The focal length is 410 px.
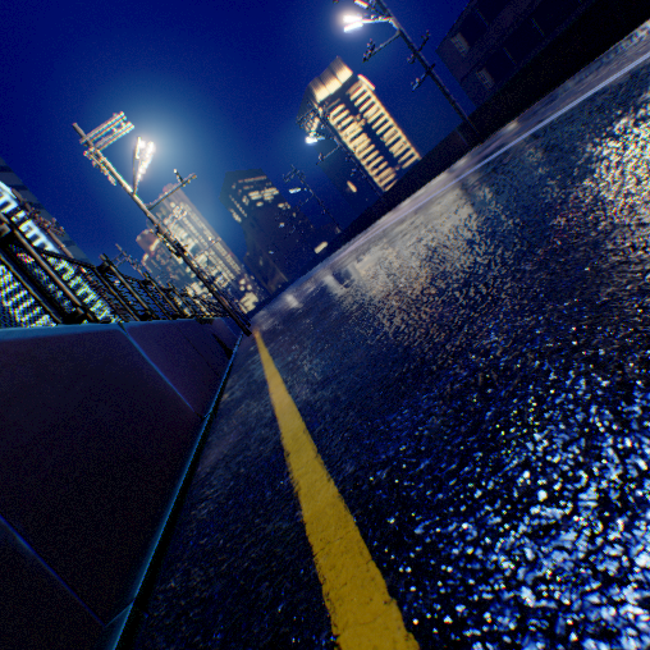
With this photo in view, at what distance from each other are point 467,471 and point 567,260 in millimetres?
1005

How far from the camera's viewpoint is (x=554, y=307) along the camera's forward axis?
131 centimetres

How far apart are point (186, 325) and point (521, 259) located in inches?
269

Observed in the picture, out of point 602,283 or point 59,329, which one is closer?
point 602,283

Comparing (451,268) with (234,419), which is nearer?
(451,268)

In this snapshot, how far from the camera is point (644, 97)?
3.02 meters

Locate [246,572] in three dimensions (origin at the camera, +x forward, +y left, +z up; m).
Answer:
(1.23, 0.24, -0.73)

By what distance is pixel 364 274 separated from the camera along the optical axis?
5973 millimetres

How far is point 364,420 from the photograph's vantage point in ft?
5.18

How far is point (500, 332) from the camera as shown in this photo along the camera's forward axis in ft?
4.65

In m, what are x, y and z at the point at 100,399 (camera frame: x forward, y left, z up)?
(2.55, 1.42, -0.47)

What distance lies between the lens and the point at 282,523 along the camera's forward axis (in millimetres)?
1333

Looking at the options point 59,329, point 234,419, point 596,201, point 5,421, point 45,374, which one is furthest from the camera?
point 234,419

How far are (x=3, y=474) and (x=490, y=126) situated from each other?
20.5 meters

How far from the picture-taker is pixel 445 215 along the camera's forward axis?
205 inches

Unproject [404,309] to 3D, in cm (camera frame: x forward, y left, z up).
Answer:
(260, -50, 10)

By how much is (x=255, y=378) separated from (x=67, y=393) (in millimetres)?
2449

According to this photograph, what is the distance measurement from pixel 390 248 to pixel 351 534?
5745 mm

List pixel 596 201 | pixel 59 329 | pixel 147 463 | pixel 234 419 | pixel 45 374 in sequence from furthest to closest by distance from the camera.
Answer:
pixel 234 419 → pixel 59 329 → pixel 147 463 → pixel 45 374 → pixel 596 201

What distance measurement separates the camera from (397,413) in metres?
1.43

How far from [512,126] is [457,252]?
12.6 meters

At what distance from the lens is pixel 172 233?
2668cm

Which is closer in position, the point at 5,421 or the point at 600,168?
the point at 5,421
